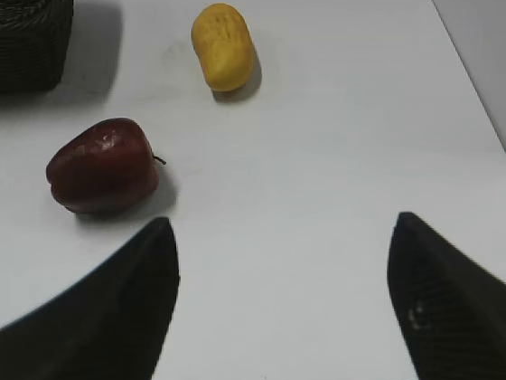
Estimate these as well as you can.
Input: How much left-right adjustment before the fingers are lined up with the red apple (cm)? Just the number. Count left as positive.
Output: 14.2
Input: How far does the orange-yellow mango-like fruit sit from the gripper fingertips (cm)? Just the number.
Output: 38.2
